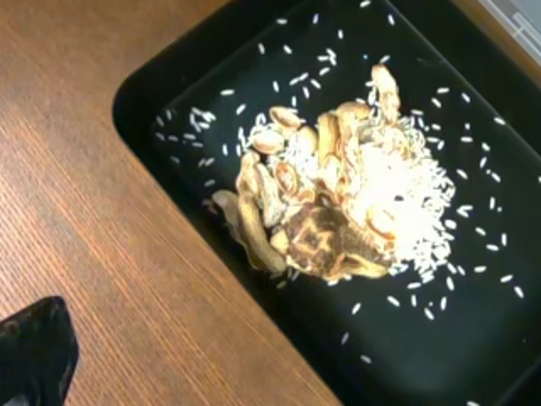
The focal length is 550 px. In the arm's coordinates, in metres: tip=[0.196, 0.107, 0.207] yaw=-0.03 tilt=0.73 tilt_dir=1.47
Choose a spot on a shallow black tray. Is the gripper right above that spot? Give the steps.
Shallow black tray: at (508, 349)
Where the gripper would land: (317, 297)
Offset right in the image ≈ 0.107 m
Offset up in the image ≈ -0.028 m
Image right, in the arm's axes = (cos(yaw), sin(yaw)) = (cos(-0.03), sin(-0.03)) = (1.000, -0.030)
Image up, in the arm's axes = (-sin(yaw), cos(yaw)) = (0.030, 1.000)
Move = offset right × image right + offset up × image up = 0.107 × (1.000, -0.030) + (-0.028) × (0.030, 1.000) = (0.106, -0.031) m
Target = tip + move = (0.196, 0.107) + (0.106, -0.031) = (0.302, 0.076) m
Distance to move = √(0.106² + (-0.031)²) = 0.110 m
Lined up (within 0.02 m)? 0.110 ≥ 0.02, so no
